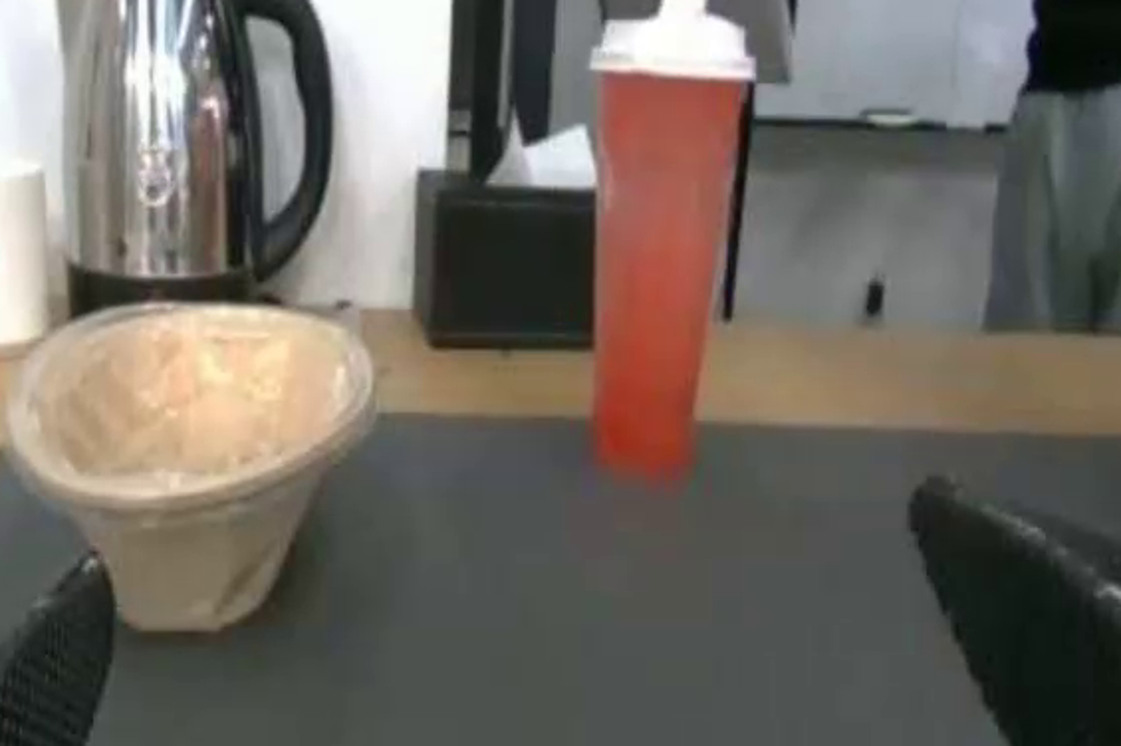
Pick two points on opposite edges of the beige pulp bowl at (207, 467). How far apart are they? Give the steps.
True size ≈ 11.1 cm
Edges: (16, 467), (328, 467)
Size in the image = 328 - 16 = 312 px
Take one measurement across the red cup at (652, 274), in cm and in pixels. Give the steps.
True size ≈ 6.4 cm
Edges: (596, 271), (714, 278)
Size in the image = sqrt((714 - 596)^2 + (278 - 271)^2) = 118 px
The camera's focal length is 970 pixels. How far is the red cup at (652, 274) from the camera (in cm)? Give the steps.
Distance = focal length * true size / size in the image = 970 * 6.4 / 118 = 52.6 cm
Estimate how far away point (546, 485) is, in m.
0.540
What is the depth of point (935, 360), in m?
0.830
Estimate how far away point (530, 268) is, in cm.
76.6
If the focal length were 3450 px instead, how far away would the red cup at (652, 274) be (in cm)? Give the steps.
Distance = focal length * true size / size in the image = 3450 * 6.4 / 118 = 187.1 cm
